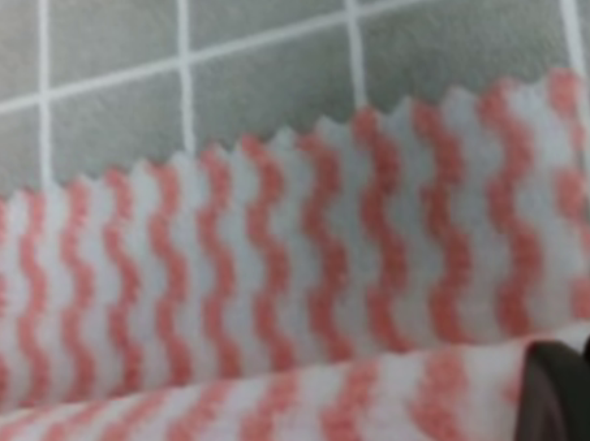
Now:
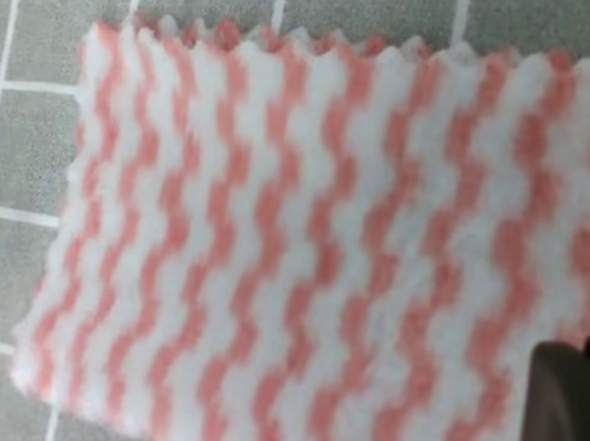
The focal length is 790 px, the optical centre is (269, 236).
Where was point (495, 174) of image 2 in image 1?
[241, 237]
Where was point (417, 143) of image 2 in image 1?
[176, 227]
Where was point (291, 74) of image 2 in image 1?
[64, 194]
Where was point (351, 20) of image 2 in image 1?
[104, 137]
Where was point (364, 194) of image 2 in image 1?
[143, 282]
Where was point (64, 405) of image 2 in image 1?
out of view
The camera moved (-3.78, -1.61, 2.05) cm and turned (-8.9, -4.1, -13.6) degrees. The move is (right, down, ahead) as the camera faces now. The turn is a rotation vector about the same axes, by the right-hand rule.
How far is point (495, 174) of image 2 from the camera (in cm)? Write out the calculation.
In image 1: (241, 237)
Lens distortion: small
Corrected for the turn = (241, 237) rotated by (8.9, 4.1, 13.6) degrees = (312, 114)
Disparity in x = 312 − 495 = -183 px
Pixels from centre = 312 − 269 = 43 px
Depth = (focal length × move right − pixels from centre × move ahead) / disparity = (790 × (-3.78) − 43 × 2.05) / (-183) = (-2986.2 − 88.15) / (-183) = -3074.35 / (-183) = 16.8 cm
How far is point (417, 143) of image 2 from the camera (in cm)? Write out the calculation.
In image 1: (176, 227)
Lens distortion: small
Corrected for the turn = (176, 227) rotated by (8.9, 4.1, 13.6) degrees = (251, 89)
Disparity in x = 251 − 417 = -166 px
Pixels from centre = 251 − 269 = -18 px
Depth = (focal length × move right − pixels from centre × move ahead) / disparity = (790 × (-3.78) − (-18) × 2.05) / (-166) = (-2986.2 − (-36.9)) / (-166) = -2949.3 / (-166) = 17.8 cm
